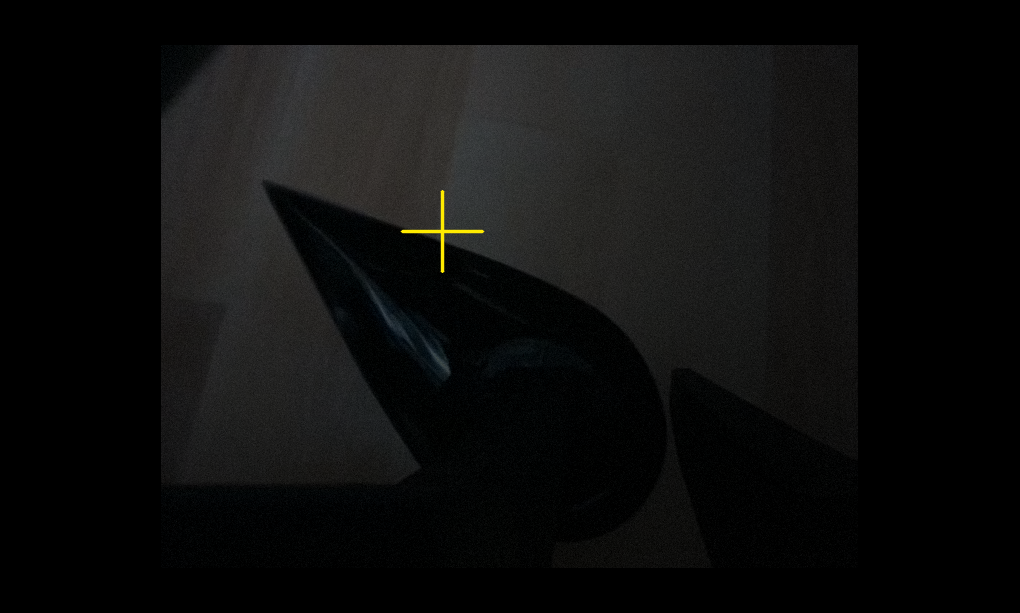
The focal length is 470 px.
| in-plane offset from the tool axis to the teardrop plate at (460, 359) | 1.4 in left, 0.5 in up |
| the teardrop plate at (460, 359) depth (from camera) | 3.8 in |
